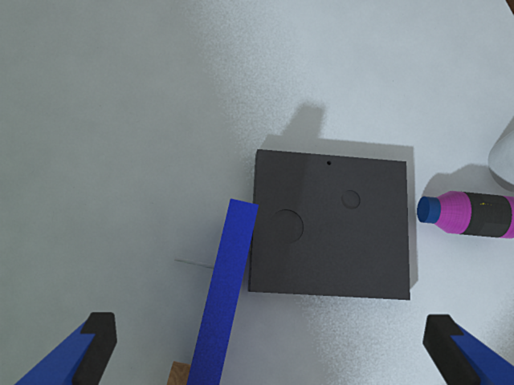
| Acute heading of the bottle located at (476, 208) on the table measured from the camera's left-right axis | 4 deg |
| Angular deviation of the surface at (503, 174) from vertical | 8 deg |
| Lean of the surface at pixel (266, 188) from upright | 90 deg |
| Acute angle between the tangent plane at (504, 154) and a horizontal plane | 83 deg |
